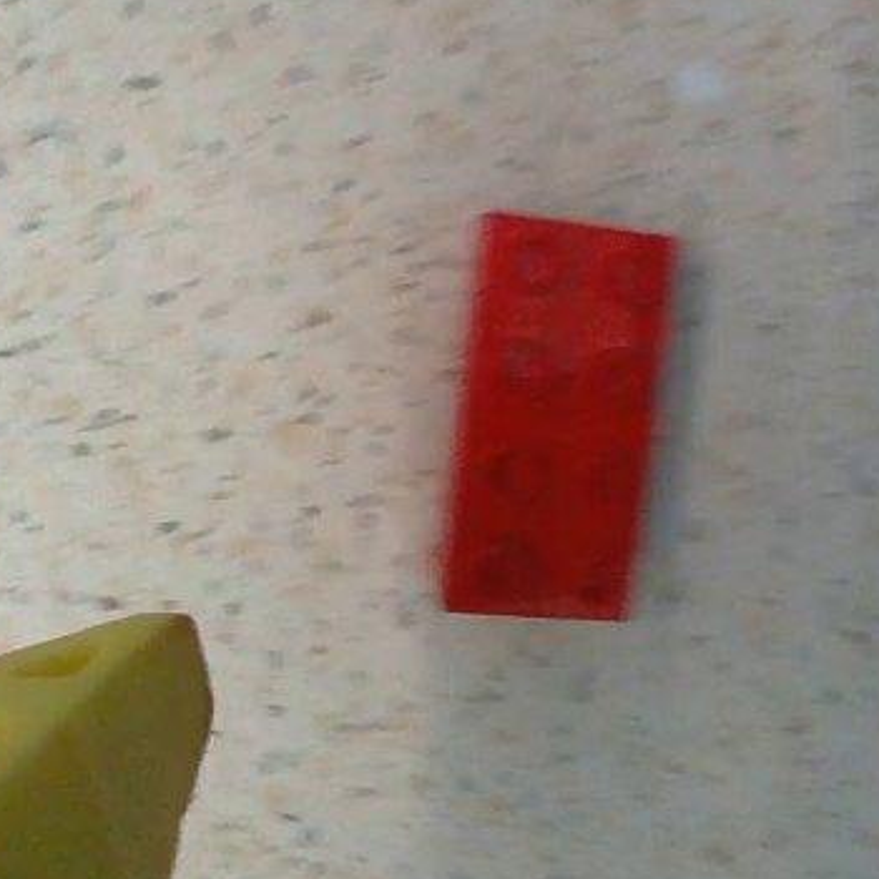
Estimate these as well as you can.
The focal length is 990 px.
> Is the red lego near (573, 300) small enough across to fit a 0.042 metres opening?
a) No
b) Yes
b
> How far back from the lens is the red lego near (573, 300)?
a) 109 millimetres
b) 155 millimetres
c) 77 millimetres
b
